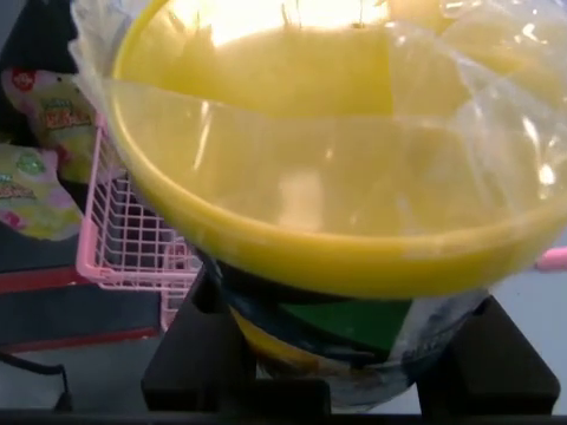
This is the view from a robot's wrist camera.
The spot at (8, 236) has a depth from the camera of 0.703 m.
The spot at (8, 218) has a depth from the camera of 0.651 m.
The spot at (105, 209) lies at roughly 0.557 m from the camera.
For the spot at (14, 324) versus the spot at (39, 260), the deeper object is the spot at (14, 324).
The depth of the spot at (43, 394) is 1.006 m.
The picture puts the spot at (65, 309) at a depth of 1.024 m.
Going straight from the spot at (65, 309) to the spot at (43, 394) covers 0.216 m.
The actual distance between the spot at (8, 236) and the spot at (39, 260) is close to 0.072 m.
